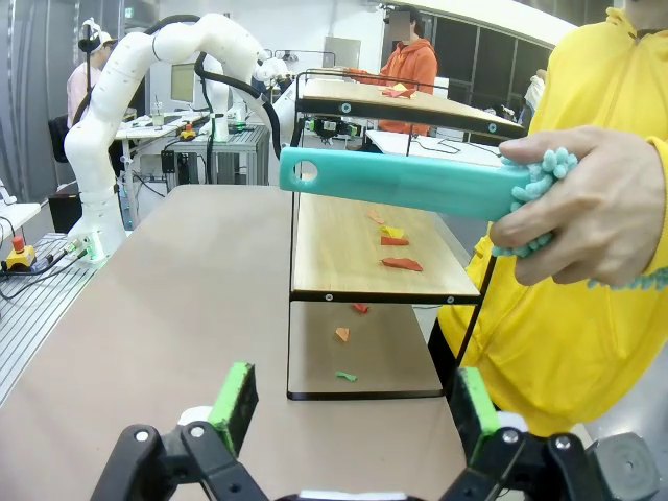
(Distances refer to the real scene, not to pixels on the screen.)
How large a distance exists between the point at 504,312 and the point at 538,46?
4174mm

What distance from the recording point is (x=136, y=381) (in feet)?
1.53

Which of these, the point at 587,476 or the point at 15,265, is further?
the point at 15,265

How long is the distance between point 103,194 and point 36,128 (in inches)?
87.75

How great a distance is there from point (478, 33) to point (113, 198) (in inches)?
147.68

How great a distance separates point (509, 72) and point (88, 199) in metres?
4.01

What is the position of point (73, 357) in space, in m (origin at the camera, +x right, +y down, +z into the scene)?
(-0.404, 0.153, 0.507)

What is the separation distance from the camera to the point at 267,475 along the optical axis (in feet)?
1.13

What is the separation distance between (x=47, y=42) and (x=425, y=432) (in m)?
3.44

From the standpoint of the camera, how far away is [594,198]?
0.550 ft

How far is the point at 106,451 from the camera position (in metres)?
0.36

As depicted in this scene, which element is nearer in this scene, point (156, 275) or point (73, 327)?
point (73, 327)

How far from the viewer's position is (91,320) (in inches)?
23.36

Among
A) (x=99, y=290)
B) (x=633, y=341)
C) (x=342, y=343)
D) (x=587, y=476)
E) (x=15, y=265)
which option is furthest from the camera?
(x=15, y=265)

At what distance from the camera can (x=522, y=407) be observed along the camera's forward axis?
0.45 metres

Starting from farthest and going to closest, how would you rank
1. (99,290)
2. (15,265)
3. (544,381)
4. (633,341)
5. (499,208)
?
(15,265), (99,290), (544,381), (633,341), (499,208)

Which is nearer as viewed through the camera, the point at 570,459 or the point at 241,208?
the point at 570,459

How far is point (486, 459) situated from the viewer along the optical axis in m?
0.09

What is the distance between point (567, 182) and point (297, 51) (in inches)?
147.39

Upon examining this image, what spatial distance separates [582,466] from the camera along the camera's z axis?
0.08 m

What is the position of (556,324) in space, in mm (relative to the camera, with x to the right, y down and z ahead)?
(272, 73, 389)

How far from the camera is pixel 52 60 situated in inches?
85.41

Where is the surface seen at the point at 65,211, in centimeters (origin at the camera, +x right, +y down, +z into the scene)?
(-135.7, -26.3, 165.7)
